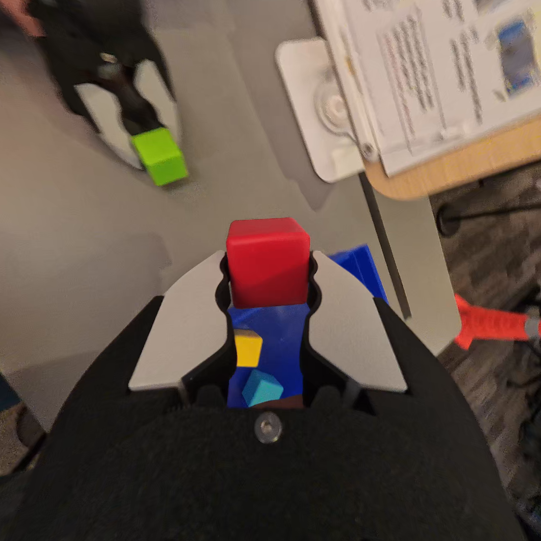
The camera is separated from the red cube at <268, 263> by 4.5 inches.
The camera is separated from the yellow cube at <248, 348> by 12.3 inches.
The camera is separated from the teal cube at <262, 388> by 12.7 inches.
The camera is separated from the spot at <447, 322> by 22.0 inches.
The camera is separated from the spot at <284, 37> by 14.3 inches.
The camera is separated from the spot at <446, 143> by 9.7 inches.
